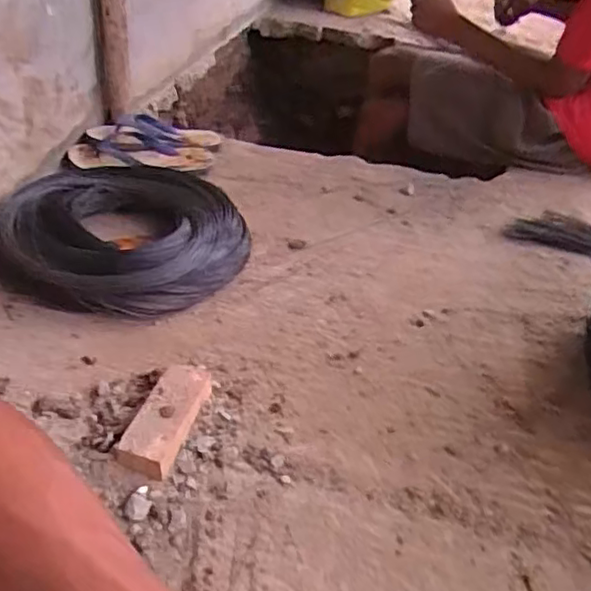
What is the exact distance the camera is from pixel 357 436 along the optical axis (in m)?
0.745

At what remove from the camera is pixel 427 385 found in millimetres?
823

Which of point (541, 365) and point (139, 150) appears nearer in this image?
point (541, 365)

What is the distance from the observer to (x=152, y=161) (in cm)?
110.6

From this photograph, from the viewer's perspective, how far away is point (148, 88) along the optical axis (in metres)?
1.279

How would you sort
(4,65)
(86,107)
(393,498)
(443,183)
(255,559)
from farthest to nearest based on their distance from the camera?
(443,183) > (86,107) > (4,65) > (393,498) > (255,559)

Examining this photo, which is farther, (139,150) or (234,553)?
(139,150)

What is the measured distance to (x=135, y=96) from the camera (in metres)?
1.203

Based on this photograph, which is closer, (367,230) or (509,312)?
(509,312)

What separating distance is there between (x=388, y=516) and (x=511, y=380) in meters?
0.282

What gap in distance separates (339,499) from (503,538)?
17.2cm

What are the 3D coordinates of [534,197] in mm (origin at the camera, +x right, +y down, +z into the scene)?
(450, -185, 1214)

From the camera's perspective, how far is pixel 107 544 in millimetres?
289

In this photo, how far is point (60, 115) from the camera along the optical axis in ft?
3.375

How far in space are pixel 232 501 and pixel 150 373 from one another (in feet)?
0.643

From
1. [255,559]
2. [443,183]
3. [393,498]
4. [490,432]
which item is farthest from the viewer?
[443,183]

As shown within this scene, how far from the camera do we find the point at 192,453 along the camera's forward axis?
70.0cm

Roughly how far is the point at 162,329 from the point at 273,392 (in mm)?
178

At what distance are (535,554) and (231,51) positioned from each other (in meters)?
1.329

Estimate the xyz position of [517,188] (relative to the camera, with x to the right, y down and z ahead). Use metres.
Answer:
(0.427, -0.206, 1.238)

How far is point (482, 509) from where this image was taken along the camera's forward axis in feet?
2.284

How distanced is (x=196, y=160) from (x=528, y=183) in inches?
25.52

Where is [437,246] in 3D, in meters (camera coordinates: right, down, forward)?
(0.235, -0.081, 1.062)
